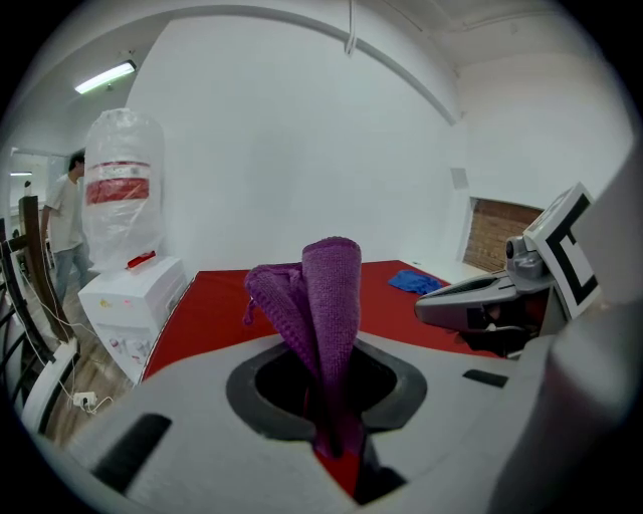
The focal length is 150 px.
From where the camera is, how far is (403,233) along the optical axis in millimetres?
998

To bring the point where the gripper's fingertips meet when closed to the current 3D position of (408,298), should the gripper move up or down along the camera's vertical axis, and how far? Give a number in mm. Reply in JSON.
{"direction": "down", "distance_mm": 123}

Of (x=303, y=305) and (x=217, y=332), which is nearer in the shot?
(x=303, y=305)

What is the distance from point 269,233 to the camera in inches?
25.04

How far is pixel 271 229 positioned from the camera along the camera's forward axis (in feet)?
2.08

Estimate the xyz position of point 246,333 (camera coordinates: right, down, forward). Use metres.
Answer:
(-0.185, 0.189, 0.319)

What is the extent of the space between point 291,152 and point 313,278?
682 mm

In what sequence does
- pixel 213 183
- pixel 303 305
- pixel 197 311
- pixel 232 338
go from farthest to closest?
pixel 213 183
pixel 197 311
pixel 232 338
pixel 303 305

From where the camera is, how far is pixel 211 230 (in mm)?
530

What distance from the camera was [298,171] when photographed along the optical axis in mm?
606

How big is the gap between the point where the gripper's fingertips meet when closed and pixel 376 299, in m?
0.48

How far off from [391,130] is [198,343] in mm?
1278

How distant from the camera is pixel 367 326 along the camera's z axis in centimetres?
39.4

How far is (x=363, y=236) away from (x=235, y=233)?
2.157ft

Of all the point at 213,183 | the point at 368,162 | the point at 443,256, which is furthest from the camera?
the point at 443,256

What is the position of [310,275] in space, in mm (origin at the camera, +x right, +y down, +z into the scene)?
(-7, 11, 79)

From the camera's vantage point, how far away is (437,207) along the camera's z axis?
1111 millimetres

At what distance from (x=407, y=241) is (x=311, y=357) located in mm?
1170

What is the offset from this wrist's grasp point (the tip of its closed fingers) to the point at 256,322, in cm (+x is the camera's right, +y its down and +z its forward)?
(-18.2, 12.2, 24.9)

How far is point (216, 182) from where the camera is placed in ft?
1.59

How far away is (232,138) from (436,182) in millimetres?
1431

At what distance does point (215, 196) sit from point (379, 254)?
3.068 feet

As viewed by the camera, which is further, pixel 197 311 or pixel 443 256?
pixel 443 256

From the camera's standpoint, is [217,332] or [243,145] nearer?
[217,332]

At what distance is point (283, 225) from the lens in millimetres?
652

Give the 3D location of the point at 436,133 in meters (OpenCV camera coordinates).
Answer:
(0.954, -1.039, 0.886)

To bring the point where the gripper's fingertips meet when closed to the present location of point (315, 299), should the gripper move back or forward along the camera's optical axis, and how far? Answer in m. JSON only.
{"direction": "back", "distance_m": 0.035}
